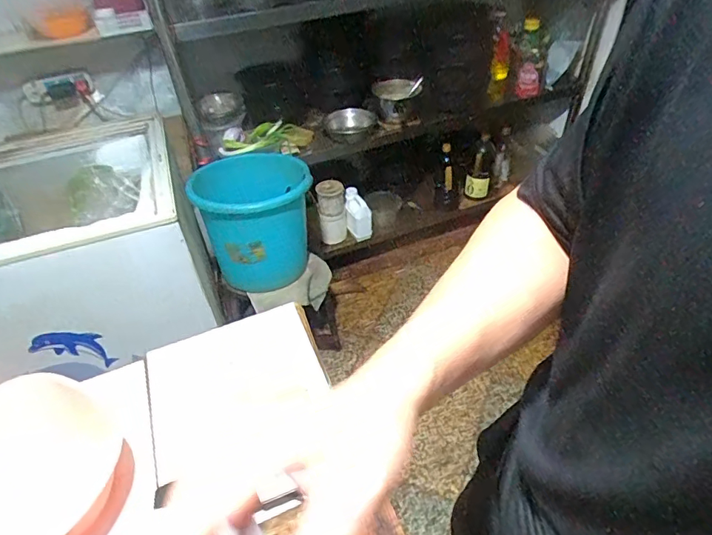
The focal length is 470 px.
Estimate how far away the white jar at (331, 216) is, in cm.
177.9
